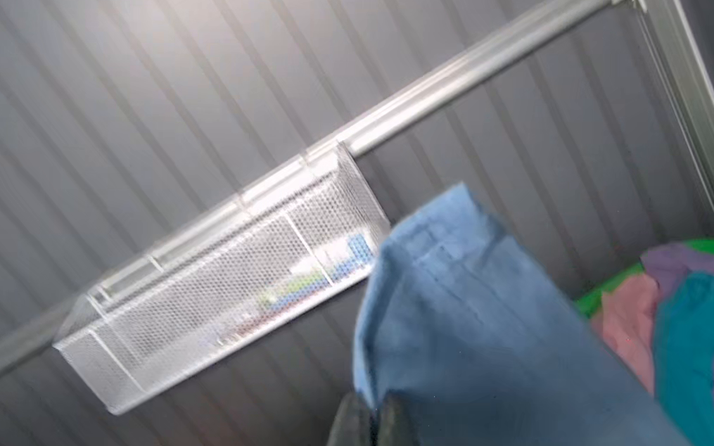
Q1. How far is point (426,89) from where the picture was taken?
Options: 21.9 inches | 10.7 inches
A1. 21.9 inches

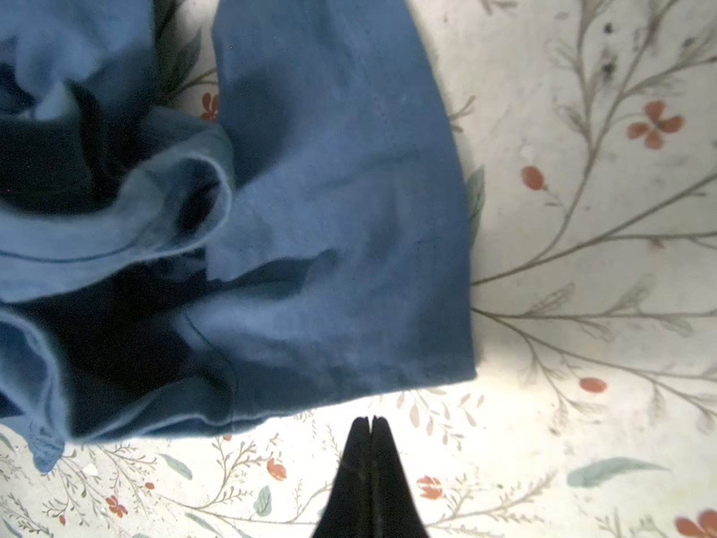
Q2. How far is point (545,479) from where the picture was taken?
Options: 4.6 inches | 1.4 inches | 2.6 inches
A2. 4.6 inches

